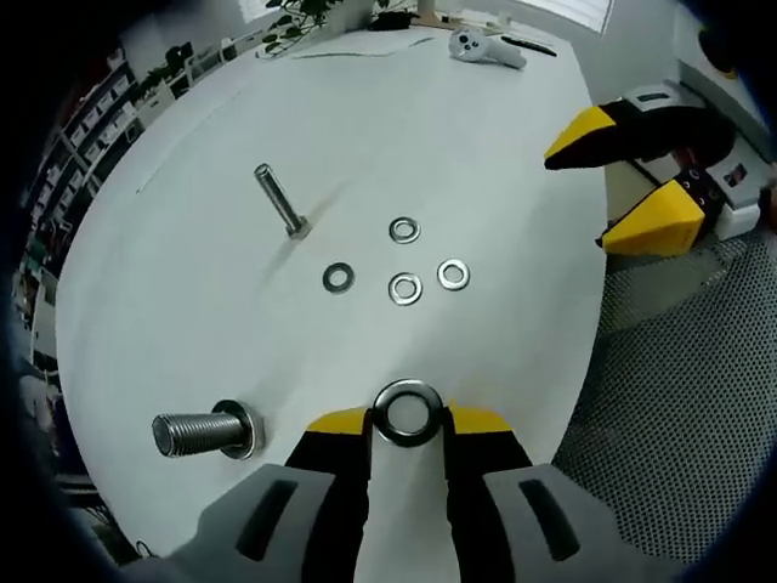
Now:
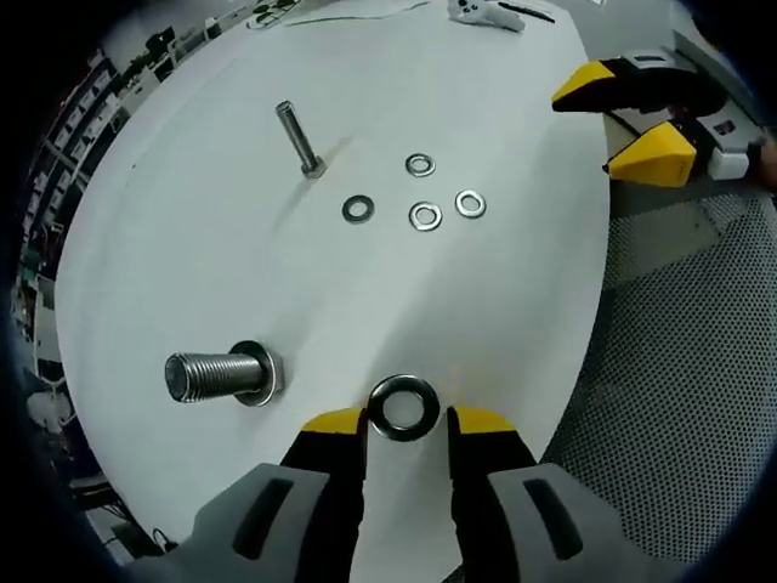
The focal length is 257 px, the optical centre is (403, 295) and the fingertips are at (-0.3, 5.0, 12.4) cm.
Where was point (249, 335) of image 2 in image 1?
[231, 395]
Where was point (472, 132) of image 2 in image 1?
[462, 192]
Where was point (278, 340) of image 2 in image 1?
[259, 400]
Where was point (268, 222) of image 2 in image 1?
[253, 282]
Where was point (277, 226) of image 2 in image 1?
[260, 287]
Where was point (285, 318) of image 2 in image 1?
[267, 378]
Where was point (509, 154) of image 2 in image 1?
[499, 215]
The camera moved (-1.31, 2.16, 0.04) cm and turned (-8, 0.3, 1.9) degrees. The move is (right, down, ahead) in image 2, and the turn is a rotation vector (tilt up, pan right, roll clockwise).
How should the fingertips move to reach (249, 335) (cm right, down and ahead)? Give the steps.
In image 1: (231, 395)
Lens distortion: too large to triangulate
Depth by eye ≈ 13.2 cm
Right of the camera ≈ -9.2 cm
Down from the camera ≈ 2.4 cm
Offset = (right, down, depth) − fingertips = (-9.2, 2.4, 13.2) − (-0.3, 5.0, 12.4) = (-8.9, -2.6, 0.8) cm
Would the fingertips close on that exact spot? no
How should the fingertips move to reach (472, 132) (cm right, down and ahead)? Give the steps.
In image 1: (462, 192)
Lens distortion: too large to triangulate
Depth by eye ≈ 15.9 cm
Right of the camera ≈ 5.2 cm
Down from the camera ≈ -12.2 cm
Offset = (right, down, depth) − fingertips = (5.2, -12.2, 15.9) − (-0.3, 5.0, 12.4) = (5.5, -17.2, 3.5) cm
Would the fingertips close on that exact spot? no
